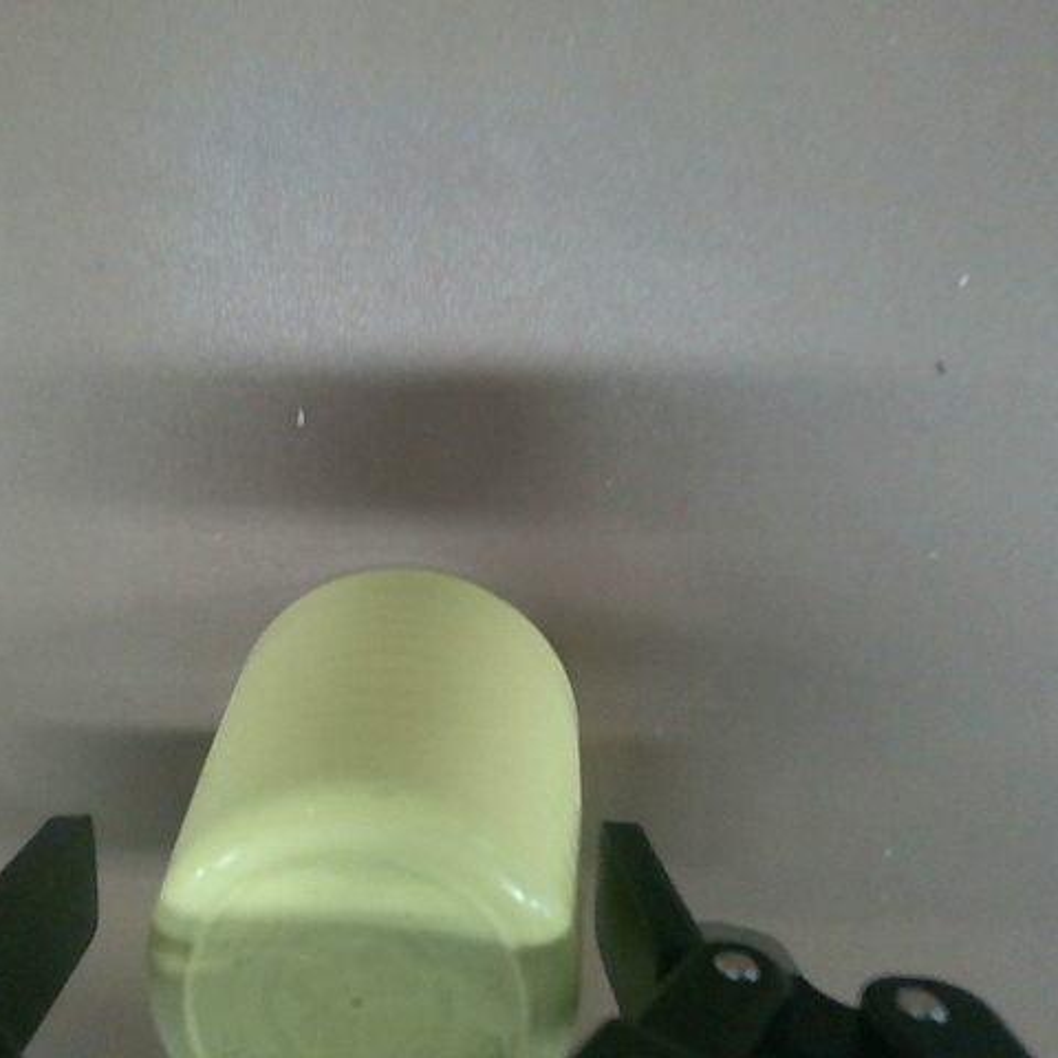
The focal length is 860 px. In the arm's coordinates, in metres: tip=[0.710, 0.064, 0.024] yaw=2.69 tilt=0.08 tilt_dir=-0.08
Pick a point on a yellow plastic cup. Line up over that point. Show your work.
Yellow plastic cup: at (369, 902)
Spot straight below the gripper: (369, 786)
Error right in the image ≈ 0.011 m
Error up in the image ≈ 0.025 m (measured parallel to the ground, though from here the point appears below the landing spot)
Image right, in the arm's axes = (cos(yaw), sin(yaw)) = (cos(2.69), sin(2.69)) = (-0.900, 0.436)
Image up, in the arm's axes = (-sin(yaw), cos(yaw)) = (-0.436, -0.900)
Move = error right × image right + error up × image up = 0.011 × (-0.900, 0.436) + 0.025 × (-0.436, -0.900) = (-0.021, -0.018) m
Target = tip + move = (0.710, 0.064) + (-0.021, -0.018) = (0.689, 0.046) m
Length of the move = √((-0.021)² + (-0.018)²) = 0.028 m
Lined up already (within 0.02 m)? 0.028 ≥ 0.02, so no
